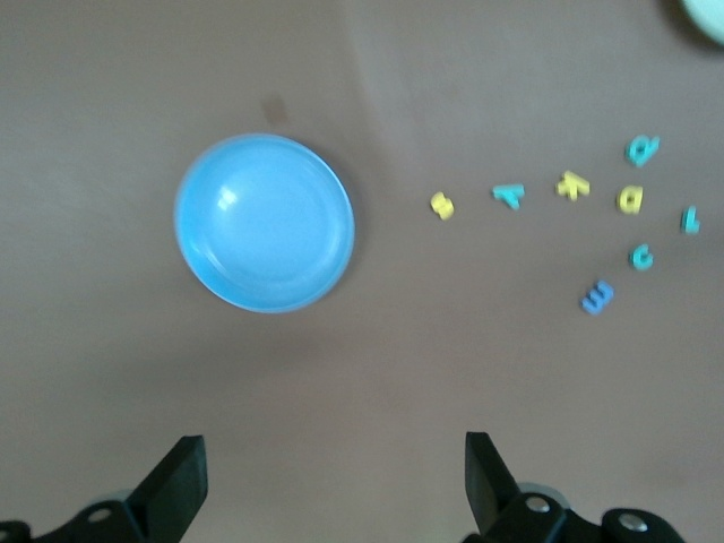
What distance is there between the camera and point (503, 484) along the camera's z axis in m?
0.115

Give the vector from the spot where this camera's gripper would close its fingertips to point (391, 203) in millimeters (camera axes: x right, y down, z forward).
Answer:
(41, -147, 346)

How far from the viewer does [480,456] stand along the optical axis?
0.131 meters

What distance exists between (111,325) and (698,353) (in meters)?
0.742

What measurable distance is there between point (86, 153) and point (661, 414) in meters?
0.782

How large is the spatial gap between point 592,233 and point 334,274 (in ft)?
1.014

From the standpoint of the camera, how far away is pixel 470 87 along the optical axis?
481 millimetres

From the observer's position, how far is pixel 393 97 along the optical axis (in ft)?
1.588

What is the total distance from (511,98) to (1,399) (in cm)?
73.6

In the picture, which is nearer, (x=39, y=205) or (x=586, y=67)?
(x=586, y=67)

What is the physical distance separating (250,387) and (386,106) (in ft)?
1.250

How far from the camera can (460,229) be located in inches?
20.35

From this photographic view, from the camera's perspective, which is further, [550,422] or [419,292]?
[550,422]

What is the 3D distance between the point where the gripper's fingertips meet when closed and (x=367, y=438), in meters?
0.443

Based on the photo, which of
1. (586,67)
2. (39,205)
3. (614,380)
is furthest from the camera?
(614,380)

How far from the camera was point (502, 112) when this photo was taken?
48.7 cm

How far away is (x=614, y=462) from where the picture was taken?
58.6 cm

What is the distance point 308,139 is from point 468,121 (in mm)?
181

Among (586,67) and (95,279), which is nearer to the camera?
(586,67)

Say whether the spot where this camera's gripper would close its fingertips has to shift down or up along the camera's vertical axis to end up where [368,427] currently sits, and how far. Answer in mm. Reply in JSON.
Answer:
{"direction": "down", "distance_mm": 136}

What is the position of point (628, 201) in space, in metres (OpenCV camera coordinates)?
(0.305, -0.086, 0.505)

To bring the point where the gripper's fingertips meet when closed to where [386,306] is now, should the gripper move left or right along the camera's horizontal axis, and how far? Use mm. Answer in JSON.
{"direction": "right", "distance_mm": 36}

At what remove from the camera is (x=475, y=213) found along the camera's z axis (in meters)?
0.512

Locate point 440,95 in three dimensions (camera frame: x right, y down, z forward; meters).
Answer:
(0.083, -0.200, 0.483)

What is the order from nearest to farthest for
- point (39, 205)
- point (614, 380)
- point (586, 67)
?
1. point (586, 67)
2. point (39, 205)
3. point (614, 380)

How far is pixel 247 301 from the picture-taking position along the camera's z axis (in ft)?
1.702

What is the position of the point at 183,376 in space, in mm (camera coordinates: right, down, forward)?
(-233, 128, 560)
